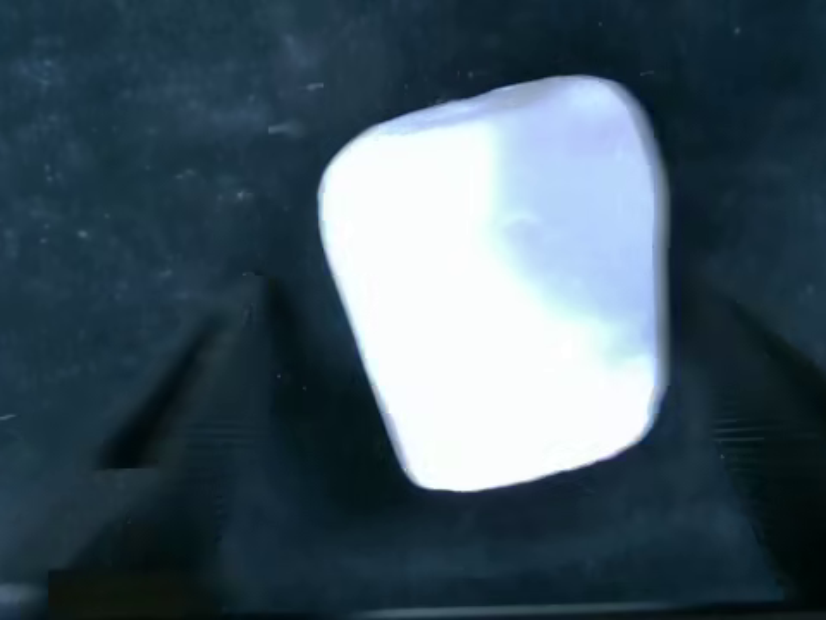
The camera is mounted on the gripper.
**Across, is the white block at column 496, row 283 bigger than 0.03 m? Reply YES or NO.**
YES.

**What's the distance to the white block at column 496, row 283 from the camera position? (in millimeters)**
103 mm.

